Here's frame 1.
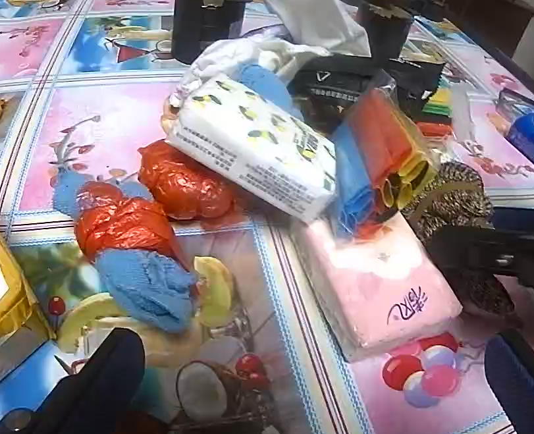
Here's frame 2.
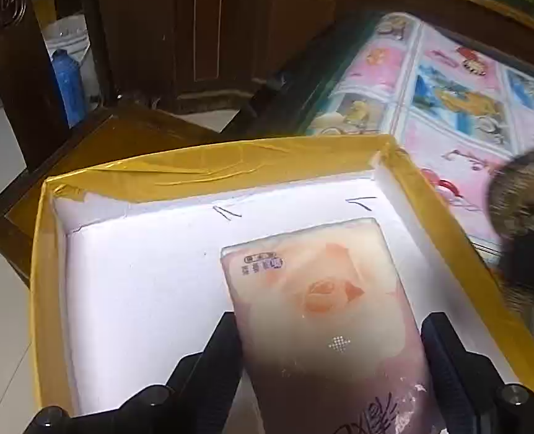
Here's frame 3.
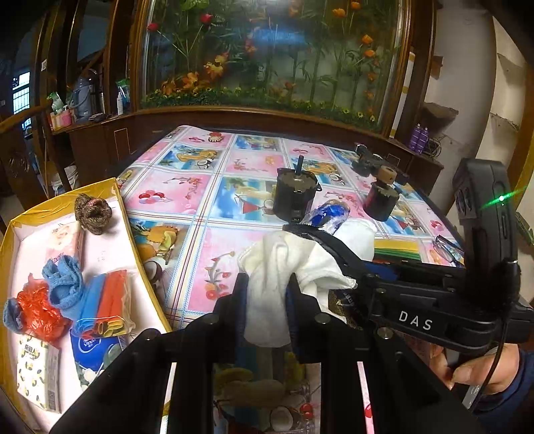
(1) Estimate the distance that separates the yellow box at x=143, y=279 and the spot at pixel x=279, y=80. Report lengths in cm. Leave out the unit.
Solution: 139
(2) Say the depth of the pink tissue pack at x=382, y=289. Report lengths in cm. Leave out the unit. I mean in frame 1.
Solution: 16
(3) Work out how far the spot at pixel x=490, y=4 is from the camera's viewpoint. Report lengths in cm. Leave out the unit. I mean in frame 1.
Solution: 128
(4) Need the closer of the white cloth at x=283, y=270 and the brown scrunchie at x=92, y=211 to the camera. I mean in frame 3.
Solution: white cloth
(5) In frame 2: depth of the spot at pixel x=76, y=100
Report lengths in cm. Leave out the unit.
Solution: 135
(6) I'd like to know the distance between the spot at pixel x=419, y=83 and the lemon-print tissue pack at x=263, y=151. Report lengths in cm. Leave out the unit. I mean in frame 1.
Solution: 13
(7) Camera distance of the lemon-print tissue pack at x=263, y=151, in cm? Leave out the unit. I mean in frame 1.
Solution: 16
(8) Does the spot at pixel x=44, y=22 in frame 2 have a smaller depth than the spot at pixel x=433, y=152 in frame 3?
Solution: No.
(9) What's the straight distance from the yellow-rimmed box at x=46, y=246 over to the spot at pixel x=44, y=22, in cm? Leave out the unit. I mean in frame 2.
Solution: 195
